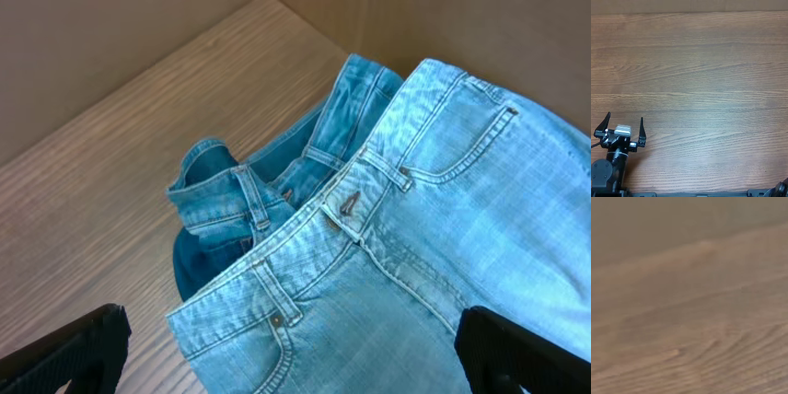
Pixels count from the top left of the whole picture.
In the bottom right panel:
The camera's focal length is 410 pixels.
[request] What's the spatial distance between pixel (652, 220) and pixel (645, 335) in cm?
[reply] 22.0
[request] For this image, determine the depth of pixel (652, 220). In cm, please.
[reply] 62.1
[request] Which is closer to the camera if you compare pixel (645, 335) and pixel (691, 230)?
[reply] pixel (645, 335)
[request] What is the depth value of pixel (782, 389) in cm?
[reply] 32.7
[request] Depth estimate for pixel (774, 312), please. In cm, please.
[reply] 41.8
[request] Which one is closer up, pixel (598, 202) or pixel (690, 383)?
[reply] pixel (690, 383)
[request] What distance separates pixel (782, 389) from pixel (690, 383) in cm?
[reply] 8.6
